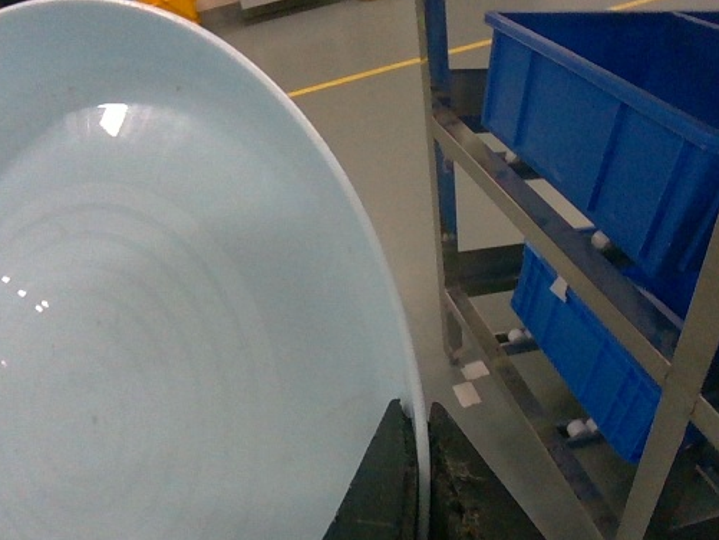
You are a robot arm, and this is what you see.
lens-to-point at (148, 193) distance:
129 mm
farther target (the point at (689, 224), the blue tray seen at (589, 348)):
The blue tray seen at (589, 348)
the point at (294, 341) camera depth:
114 mm
closest between the point at (205, 171) and the point at (475, 501):
The point at (475, 501)
depth at the point at (580, 122):
703 mm
distance from camera to the point at (461, 98):
1032 mm
